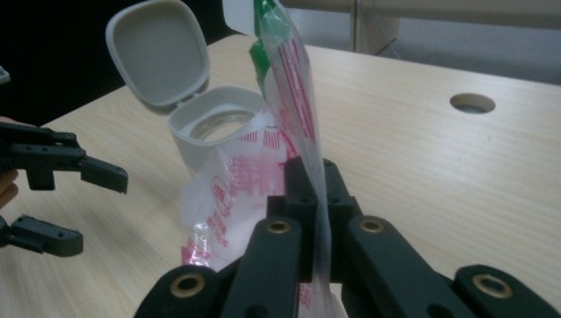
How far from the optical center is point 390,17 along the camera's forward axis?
6.140 feet

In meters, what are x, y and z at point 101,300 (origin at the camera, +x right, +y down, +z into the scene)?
(-0.149, 0.118, 0.238)

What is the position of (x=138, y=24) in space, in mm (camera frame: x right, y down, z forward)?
(-103, -97, 207)

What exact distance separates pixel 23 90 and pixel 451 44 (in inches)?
87.25

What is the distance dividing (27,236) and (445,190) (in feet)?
1.084

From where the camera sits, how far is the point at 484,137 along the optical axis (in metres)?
0.310

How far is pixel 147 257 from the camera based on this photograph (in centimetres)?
26.2

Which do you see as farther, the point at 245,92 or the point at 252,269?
the point at 245,92

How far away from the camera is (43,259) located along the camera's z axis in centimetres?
28.0

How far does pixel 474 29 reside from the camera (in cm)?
201.4

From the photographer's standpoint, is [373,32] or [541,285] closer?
[541,285]

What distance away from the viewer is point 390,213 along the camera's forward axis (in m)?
0.257

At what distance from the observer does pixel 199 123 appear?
9.90 inches

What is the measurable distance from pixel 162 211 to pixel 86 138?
23.9cm

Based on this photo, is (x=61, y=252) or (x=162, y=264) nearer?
(x=61, y=252)

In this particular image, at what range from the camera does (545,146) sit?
0.287 meters

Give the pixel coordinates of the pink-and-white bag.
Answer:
(291, 100)

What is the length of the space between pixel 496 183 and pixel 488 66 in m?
1.783
